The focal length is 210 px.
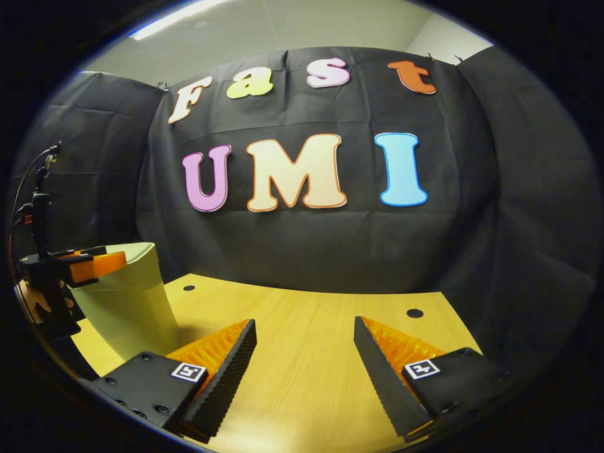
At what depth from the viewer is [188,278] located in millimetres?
882

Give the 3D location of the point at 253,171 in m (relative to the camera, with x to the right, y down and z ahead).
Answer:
(-0.183, -0.242, 0.751)

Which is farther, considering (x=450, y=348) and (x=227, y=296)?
(x=227, y=296)

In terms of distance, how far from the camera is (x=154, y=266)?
0.348 metres

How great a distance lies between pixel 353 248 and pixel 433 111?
69.5cm

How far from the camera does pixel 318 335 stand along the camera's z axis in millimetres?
461

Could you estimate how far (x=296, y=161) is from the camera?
701 mm

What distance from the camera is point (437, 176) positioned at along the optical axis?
0.571 meters

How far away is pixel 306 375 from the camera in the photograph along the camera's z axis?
308 millimetres

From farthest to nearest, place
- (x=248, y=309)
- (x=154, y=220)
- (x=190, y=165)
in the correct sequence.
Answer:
(x=154, y=220)
(x=190, y=165)
(x=248, y=309)

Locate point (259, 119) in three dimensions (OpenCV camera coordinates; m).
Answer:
(-0.168, -0.496, 0.728)

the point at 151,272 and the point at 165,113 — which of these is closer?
the point at 151,272

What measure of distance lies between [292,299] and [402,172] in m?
0.622

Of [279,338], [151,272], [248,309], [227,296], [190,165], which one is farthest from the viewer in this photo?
[190,165]

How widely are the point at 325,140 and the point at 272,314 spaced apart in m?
0.677

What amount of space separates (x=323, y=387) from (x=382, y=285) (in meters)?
0.488

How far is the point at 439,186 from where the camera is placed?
0.573 m

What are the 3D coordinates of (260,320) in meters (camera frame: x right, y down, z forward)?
(-0.122, 0.310, 0.542)

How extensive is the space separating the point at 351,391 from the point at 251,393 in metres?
0.187

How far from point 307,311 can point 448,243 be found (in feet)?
1.803

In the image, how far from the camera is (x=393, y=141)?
0.603 m

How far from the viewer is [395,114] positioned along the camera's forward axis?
0.595m

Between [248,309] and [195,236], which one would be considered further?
[195,236]
